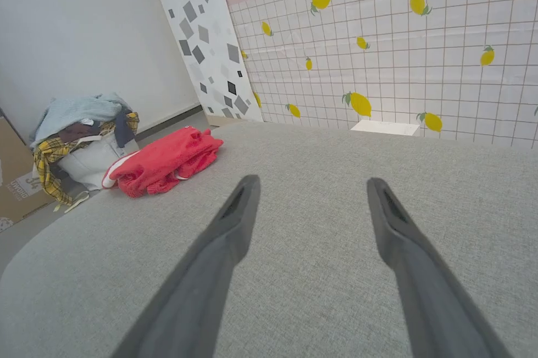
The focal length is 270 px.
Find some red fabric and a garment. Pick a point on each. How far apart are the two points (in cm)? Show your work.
Red fabric: pixel (183, 152), depth ~ 40.9 cm
Garment: pixel (53, 150), depth ~ 119.5 cm
Difference across the image ~ 94.9 cm
Depth difference = 119.5 - 40.9 = 78.6 cm
Straight-line distance = sqrt(difference across the image**2 + depth difference**2) = sqrt(94.9**2 + 78.6**2) = 123.2 cm
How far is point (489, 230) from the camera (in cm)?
22.8
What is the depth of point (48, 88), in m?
1.463
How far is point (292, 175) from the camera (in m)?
0.365
